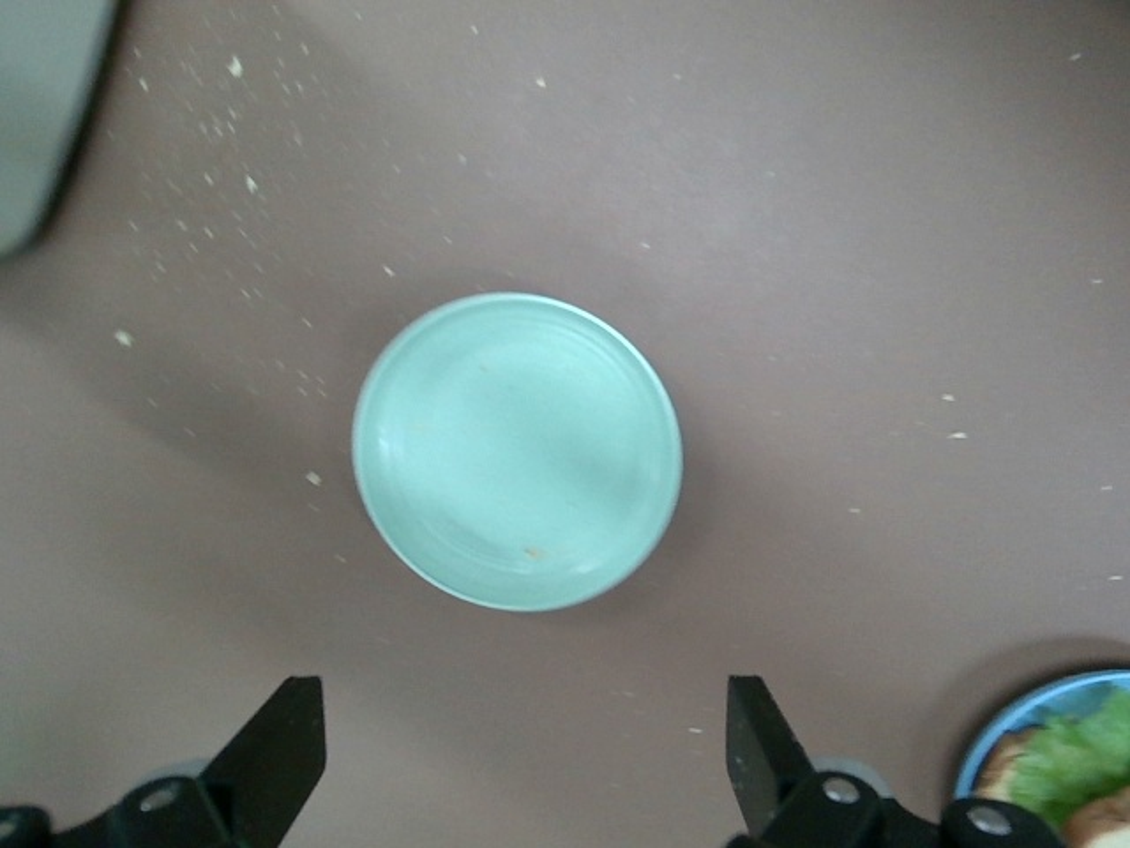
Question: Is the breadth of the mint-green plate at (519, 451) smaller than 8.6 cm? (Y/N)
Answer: N

